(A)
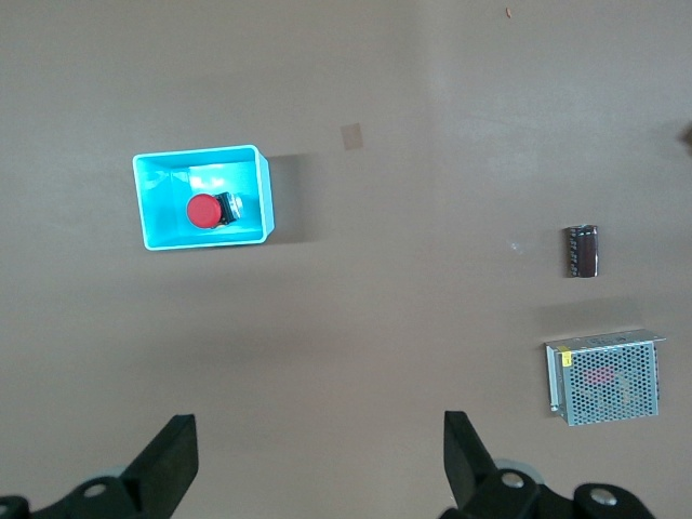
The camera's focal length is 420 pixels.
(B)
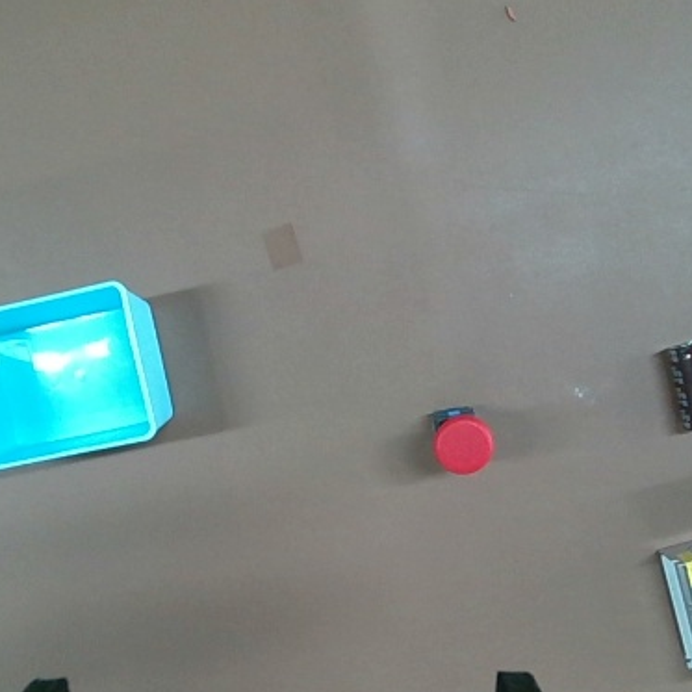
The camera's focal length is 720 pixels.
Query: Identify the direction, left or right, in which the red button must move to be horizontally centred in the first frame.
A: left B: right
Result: B
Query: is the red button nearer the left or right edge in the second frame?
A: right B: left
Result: A
